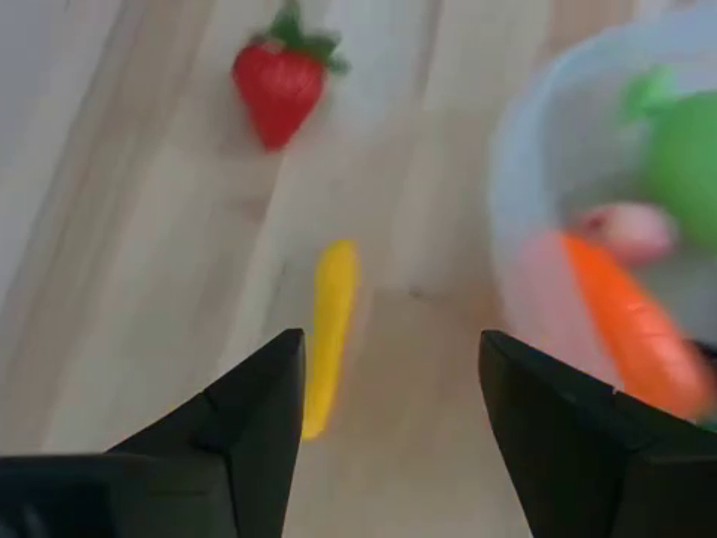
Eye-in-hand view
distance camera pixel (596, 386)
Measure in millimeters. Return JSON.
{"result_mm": 77}
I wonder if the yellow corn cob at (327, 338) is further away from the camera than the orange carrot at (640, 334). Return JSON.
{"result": true}
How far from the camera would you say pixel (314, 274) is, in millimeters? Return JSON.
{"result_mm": 172}
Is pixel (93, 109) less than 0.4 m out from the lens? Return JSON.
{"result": true}
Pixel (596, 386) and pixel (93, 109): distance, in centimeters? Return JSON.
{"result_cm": 18.5}
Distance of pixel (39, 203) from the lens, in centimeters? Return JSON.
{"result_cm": 16.6}
